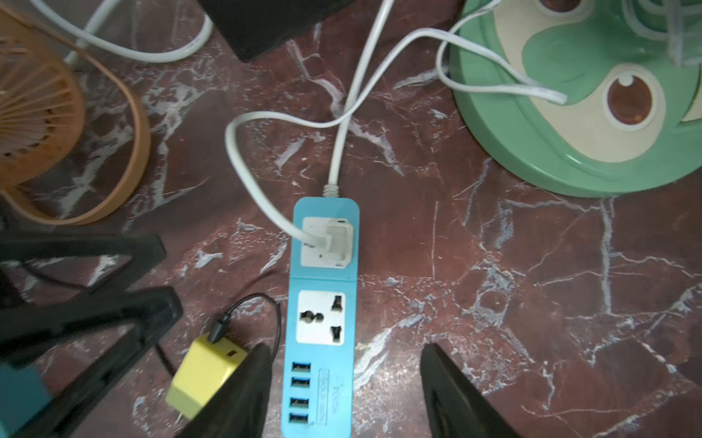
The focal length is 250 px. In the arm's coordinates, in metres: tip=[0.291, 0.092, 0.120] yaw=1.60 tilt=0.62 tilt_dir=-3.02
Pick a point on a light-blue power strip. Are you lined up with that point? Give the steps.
Light-blue power strip: at (318, 385)
Going straight down, the gripper lands at: (354, 311)
Gap right in the picture ≈ -0.025 m
Gap up in the picture ≈ -0.046 m
Picture right, in the arm's axes = (cos(yaw), sin(yaw)) = (cos(1.60), sin(1.60)) = (-0.029, 1.000)
Picture up, in the arm's axes = (-sin(yaw), cos(yaw)) = (-1.000, -0.029)
Move = gap right × picture right + gap up × picture up = -0.025 × (-0.029, 1.000) + (-0.046) × (-1.000, -0.029) = (0.047, -0.024) m
New position = tip + move = (0.291, 0.092) + (0.047, -0.024) = (0.338, 0.068) m
Distance to move = √(0.047² + (-0.024)²) = 0.053 m
Lined up (within 0.02 m)? 0.053 ≥ 0.02, so no
